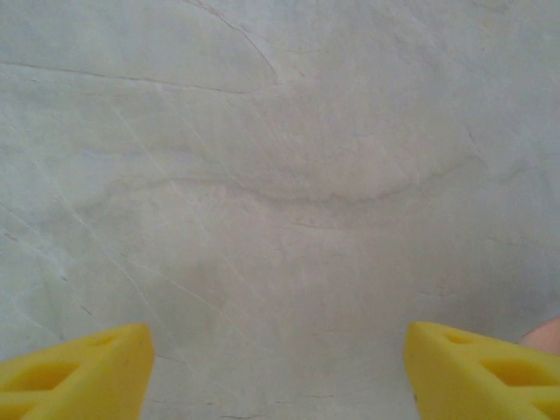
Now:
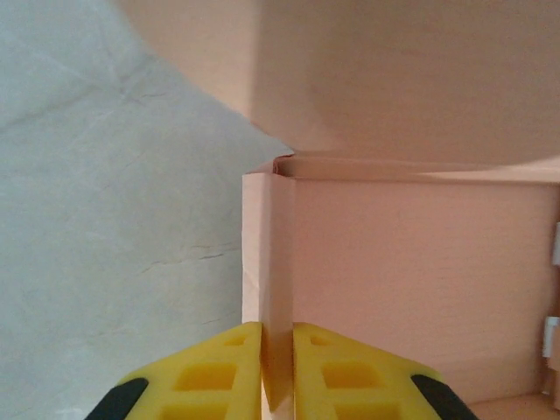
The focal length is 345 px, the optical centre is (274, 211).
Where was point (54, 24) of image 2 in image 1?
[401, 150]
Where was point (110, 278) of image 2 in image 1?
[399, 297]
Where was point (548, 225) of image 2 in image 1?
out of view
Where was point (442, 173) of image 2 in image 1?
out of view
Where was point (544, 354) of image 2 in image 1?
out of view
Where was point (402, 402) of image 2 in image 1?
on the gripper
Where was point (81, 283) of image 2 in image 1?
[388, 297]
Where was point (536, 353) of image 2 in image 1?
out of view
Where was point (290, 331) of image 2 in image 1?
moved
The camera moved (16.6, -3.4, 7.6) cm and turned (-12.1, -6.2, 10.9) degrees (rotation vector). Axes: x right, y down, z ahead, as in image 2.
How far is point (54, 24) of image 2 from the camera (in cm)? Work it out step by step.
In image 1: (401, 150)
Lens distortion: small
Corrected for the turn = (401, 150) rotated by (12.1, 6.2, -10.9) degrees = (433, 36)
Parallax in x = 433 - 54 = 379 px
Pixels from centre = 433 - 274 = 159 px
Depth = (focal length · move right - pixels from centre · move ahead) / parallax = (345 · 16.6 - 159 · 7.6) / 379 = (5727 - 1208.4) / 379 = 4518.6 / 379 = 11.9 cm
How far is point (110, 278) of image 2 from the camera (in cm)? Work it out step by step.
In image 1: (399, 297)
Lens distortion: small
Corrected for the turn = (399, 297) rotated by (12.1, 6.2, -10.9) degrees = (447, 196)
Parallax in x = 447 - 110 = 337 px
Pixels from centre = 447 - 274 = 173 px
Depth = (focal length · move right - pixels from centre · move ahead) / parallax = (345 · 16.6 - 173 · 7.6) / 337 = (5727 - 1314.8) / 337 = 4412.2 / 337 = 13.1 cm
